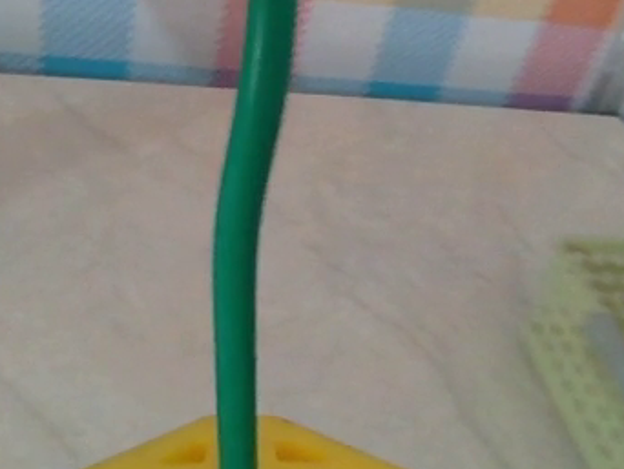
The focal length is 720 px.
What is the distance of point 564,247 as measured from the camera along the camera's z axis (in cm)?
45.8

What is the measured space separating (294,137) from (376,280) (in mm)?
180

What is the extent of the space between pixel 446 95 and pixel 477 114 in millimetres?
84

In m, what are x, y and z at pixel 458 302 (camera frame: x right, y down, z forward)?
(0.101, 0.046, 0.520)

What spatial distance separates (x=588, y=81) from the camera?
862mm

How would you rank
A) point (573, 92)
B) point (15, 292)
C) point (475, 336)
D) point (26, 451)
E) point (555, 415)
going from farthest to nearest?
point (573, 92)
point (475, 336)
point (555, 415)
point (15, 292)
point (26, 451)

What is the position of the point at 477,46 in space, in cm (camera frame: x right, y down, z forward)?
(17.8, -20.5, 79.0)

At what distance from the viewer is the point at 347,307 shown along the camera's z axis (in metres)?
0.49

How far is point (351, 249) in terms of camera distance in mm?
537

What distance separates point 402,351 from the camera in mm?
471

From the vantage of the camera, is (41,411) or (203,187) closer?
(41,411)

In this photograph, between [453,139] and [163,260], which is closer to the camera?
[163,260]

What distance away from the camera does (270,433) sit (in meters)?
0.09

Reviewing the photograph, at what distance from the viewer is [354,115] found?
2.273 feet

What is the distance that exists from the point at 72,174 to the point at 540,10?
0.53 meters

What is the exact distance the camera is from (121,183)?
53.1 centimetres

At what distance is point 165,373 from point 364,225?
21.5 centimetres

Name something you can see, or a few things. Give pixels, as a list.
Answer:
- thin green cable (241, 146)
